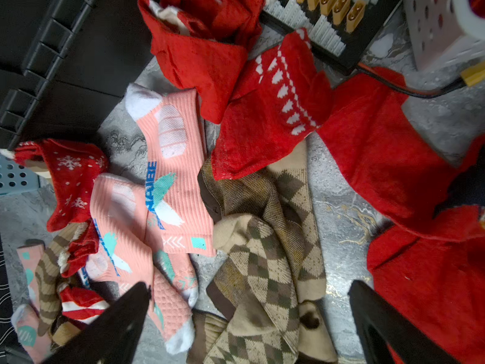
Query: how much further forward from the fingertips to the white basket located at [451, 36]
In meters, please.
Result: 0.08 m.
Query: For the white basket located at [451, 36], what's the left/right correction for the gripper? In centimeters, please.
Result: Right 11 cm.
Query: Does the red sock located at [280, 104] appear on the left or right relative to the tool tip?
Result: Right.
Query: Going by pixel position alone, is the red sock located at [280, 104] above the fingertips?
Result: Yes.
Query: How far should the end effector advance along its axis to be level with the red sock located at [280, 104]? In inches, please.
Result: 6 in.
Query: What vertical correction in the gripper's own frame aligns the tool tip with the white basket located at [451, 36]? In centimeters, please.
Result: Up 10 cm.
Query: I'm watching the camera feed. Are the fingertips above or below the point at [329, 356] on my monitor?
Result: Above.
